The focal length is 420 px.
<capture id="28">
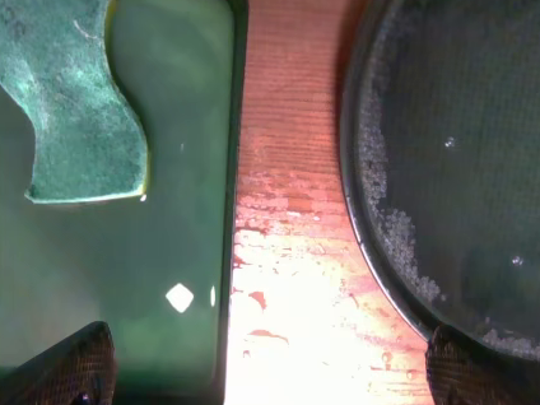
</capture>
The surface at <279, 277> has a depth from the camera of 27.5 cm.
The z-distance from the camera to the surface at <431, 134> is 26.3 cm.
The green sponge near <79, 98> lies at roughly 22.6 cm from the camera.
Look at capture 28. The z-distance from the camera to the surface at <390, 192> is 26.6 cm.
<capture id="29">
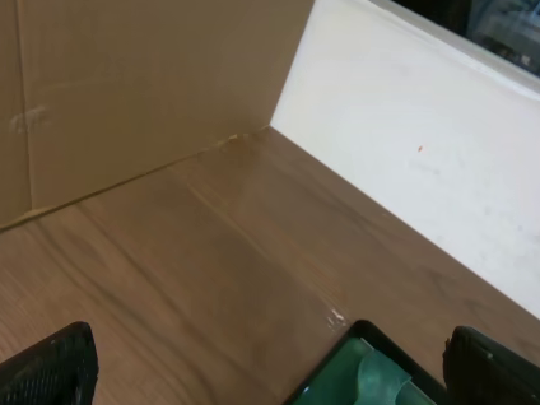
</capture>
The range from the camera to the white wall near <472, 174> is 80.6 cm.
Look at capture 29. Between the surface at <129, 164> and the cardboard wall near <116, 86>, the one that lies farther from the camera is the surface at <129, 164>.
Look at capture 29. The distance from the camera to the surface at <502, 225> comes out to 80.8 cm.
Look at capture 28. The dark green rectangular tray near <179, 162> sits 25.7 cm from the camera.
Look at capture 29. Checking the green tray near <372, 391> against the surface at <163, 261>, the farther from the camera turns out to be the surface at <163, 261>.
